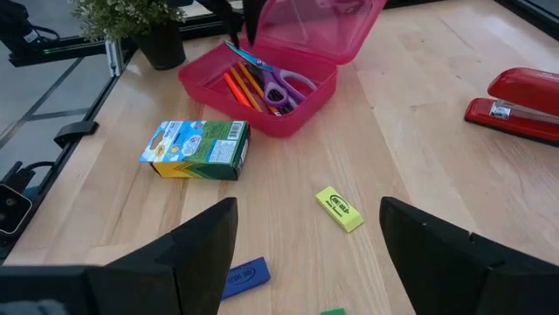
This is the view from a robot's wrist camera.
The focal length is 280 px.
If someone dragged the pink case at [301, 39] to the yellow eraser, would that drag bring the object closer to the camera or farther from it? Closer.
Would the fingertips end up beyond the crayon box at [196, 149] if the gripper moved forward exactly 10cm? No.
Quick question: does the yellow eraser need to move left to line up with the motionless gripper? Yes.
Which direction, right or left, gets the crayon box at [196, 149] over to the pink case at [301, 39]? Right.
Considering only down and up in the image, which one backs the gripper off from the pink case at [301, 39]? Down.
With the pink case at [301, 39] as the fixed target, is the yellow eraser moved down or up in the image? Up.
To get the crayon box at [196, 149] onto the yellow eraser, is the required image direction down or up? Down.
